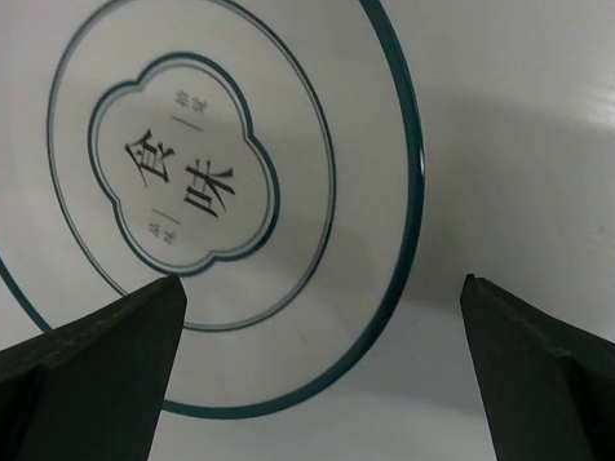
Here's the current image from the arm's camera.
point-to-point distance the white ringed plate at (184, 162)–the surface at (361, 211): 64 mm
depth reading for the white ringed plate at (184, 162): 174 mm
the surface at (402, 304) depth estimate: 156 mm
camera proximity the table at (597, 71) vs the surface at (455, 455): the table at (597, 71)
the surface at (361, 211) camera range: 151 mm
greater camera distance (the surface at (613, 291), the surface at (230, 75)): the surface at (230, 75)
real distance the table at (597, 71) to the surface at (613, 291): 57 mm
measured distance the surface at (230, 75) to the surface at (310, 114): 29 mm
